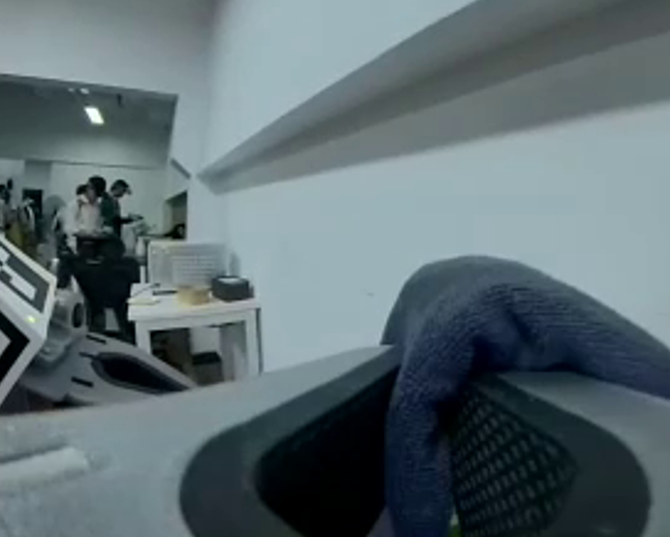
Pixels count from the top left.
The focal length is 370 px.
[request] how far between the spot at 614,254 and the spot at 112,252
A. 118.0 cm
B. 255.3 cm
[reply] B. 255.3 cm
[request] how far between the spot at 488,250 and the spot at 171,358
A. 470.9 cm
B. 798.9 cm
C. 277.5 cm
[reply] C. 277.5 cm
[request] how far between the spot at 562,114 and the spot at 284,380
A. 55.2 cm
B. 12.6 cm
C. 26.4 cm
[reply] A. 55.2 cm
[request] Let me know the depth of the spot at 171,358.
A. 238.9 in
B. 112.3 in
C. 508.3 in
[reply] B. 112.3 in
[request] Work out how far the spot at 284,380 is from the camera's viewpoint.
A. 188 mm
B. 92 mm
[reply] B. 92 mm
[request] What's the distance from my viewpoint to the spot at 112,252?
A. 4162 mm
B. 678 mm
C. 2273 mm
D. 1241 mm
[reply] C. 2273 mm
